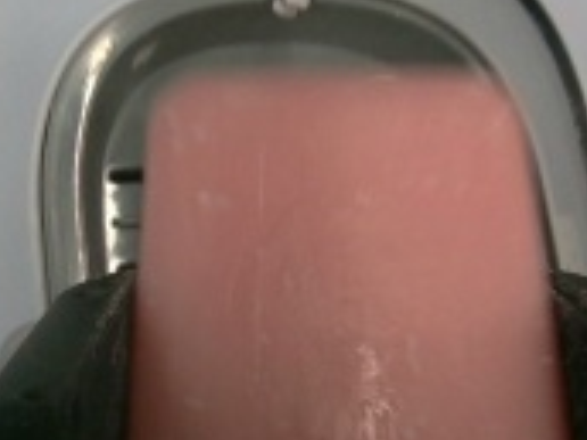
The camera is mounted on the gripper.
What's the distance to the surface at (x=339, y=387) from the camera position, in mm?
around 69 mm
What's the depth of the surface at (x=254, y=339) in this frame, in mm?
around 70 mm
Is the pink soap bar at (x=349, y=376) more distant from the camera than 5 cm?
yes
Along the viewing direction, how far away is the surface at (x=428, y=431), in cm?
around 7 cm
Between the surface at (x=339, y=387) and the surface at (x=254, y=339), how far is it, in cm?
around 1 cm
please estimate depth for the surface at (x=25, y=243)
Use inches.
around 7 in
